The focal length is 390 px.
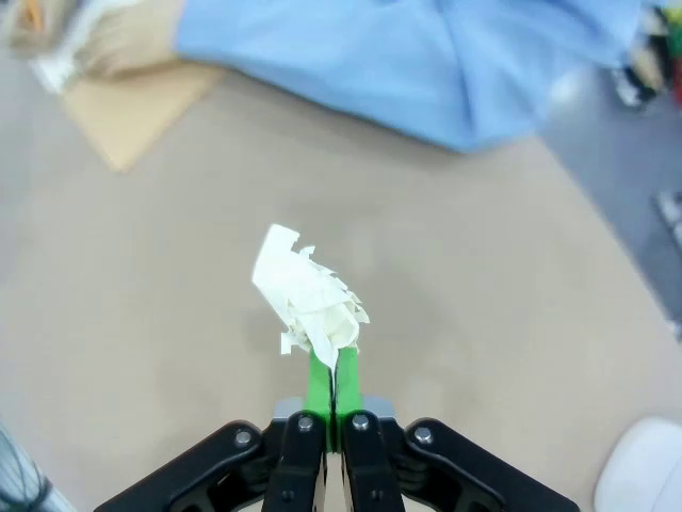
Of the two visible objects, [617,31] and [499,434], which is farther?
[499,434]

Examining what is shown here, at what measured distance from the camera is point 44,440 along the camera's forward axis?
28.9 cm

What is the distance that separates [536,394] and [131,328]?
1.174ft

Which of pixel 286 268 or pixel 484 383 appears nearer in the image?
pixel 286 268

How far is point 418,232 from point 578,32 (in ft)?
0.666

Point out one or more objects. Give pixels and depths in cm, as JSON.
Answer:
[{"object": "wad", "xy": [309, 303], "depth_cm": 12.8}]

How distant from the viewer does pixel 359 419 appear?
103 mm

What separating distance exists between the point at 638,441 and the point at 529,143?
0.318 metres

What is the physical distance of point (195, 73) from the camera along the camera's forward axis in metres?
0.299

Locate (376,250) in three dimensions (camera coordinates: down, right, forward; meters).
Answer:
(-0.012, 0.027, 0.301)

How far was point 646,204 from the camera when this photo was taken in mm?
1072

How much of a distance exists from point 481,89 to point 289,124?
154 millimetres

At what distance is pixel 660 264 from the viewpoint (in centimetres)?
106.5

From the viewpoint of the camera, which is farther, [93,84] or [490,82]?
[93,84]

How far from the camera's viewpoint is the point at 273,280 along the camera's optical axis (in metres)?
0.128

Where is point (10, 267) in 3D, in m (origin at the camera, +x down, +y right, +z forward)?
(0.002, -0.341, 0.293)

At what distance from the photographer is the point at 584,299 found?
30.5cm

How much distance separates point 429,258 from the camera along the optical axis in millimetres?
302
